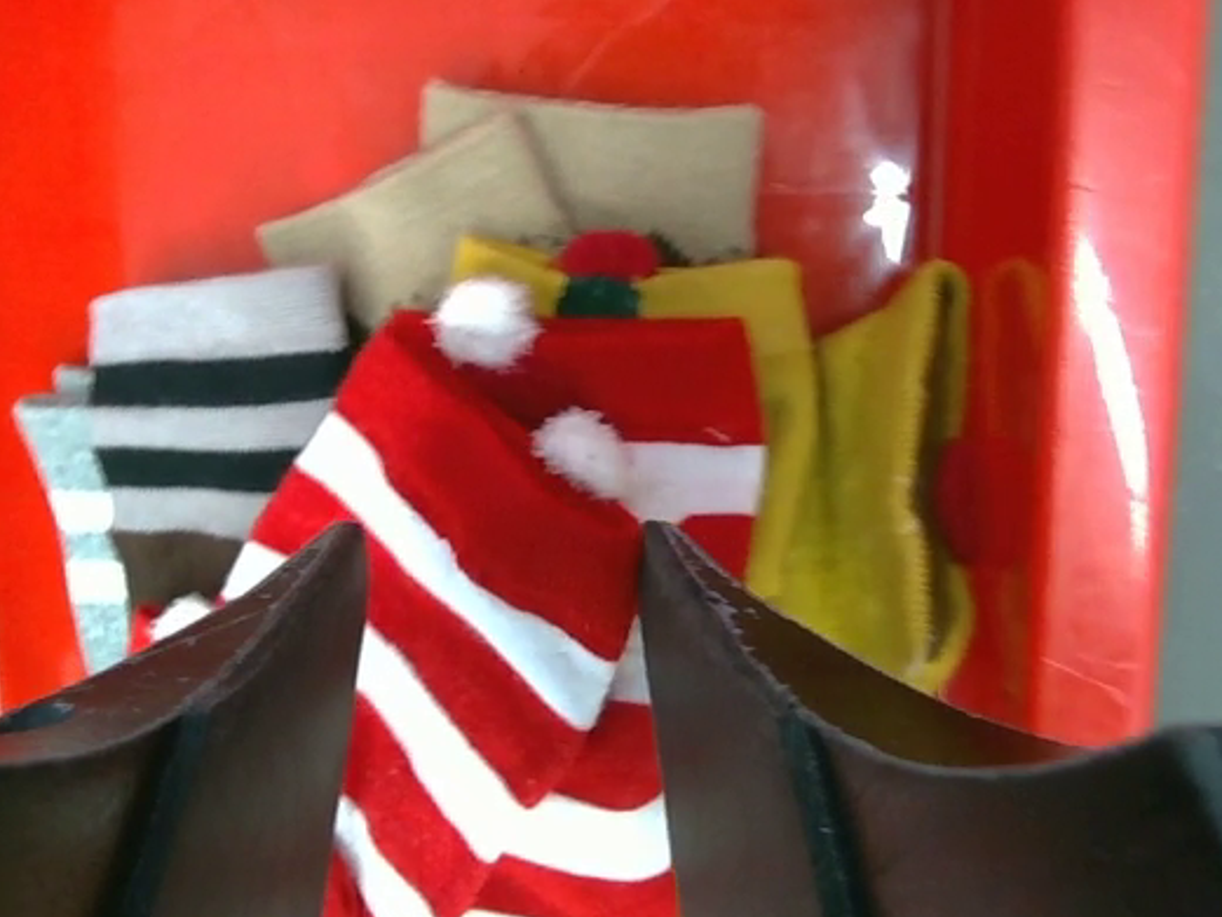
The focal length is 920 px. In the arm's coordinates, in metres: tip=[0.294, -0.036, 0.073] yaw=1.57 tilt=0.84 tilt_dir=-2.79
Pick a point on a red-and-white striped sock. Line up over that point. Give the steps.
Red-and-white striped sock: pixel (479, 524)
Where the gripper would land: (520, 530)
Error right in the image ≈ -0.008 m
Error up in the image ≈ 0.000 m
Image right, in the arm's axes = (cos(yaw), sin(yaw)) = (cos(1.57), sin(1.57)) = (0.001, 1.000)
Image up, in the arm's axes = (-sin(yaw), cos(yaw)) = (-1.000, 0.001)
Move = error right · image right + error up · image up = -0.008 · (0.001, 1.000) + 0.000 · (-1.000, 0.001) = (0.000, -0.008) m
Goal = tip + move = (0.294, -0.036) + (0.000, -0.008) = (0.294, -0.044) m
Length of the move = √(0.000² + (-0.008)²) = 0.008 m
Lined up already (within 0.02 m)? 0.008 < 0.02, so yes
